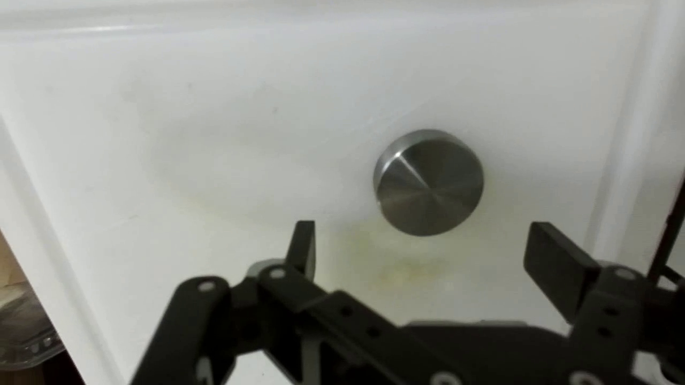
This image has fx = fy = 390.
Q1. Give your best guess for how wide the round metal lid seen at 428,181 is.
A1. The round metal lid seen at 428,181: about 5 cm.

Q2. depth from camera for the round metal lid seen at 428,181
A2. The round metal lid seen at 428,181 sits about 16 cm away.

